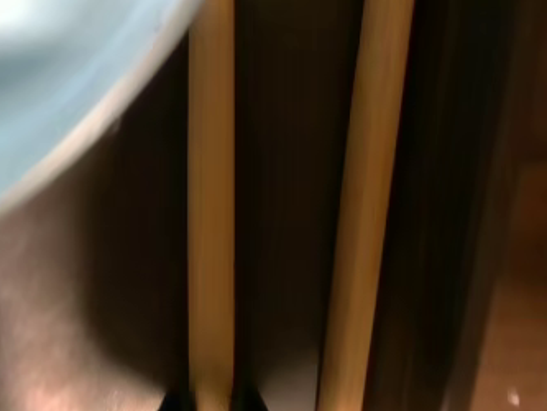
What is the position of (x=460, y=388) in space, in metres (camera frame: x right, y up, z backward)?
(0.036, -0.035, -0.106)

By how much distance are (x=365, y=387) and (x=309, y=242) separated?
0.03m

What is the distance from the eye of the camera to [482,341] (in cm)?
10.4

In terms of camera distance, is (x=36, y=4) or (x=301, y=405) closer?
(x=36, y=4)

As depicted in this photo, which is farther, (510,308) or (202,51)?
(510,308)

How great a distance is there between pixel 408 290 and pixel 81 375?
2.48 inches

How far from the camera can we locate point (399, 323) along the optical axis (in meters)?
0.10

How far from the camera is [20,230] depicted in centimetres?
8.9

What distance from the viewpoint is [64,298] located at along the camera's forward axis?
9.3 centimetres

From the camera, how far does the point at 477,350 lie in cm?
10.5

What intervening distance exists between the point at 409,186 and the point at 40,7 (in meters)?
0.07

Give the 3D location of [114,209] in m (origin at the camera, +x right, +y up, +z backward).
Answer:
(-0.028, -0.001, -0.090)

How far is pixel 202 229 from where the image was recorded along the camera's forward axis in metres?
0.09

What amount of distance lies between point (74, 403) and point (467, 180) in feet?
0.27

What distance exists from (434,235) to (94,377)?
0.07 metres

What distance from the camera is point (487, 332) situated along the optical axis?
10.4 cm

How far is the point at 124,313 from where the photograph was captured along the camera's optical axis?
94 millimetres

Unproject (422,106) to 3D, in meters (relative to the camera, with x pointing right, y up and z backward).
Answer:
(0.024, 0.016, -0.093)

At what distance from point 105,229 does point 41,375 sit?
32mm

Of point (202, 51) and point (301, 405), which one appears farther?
point (301, 405)

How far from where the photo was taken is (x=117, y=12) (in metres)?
0.08
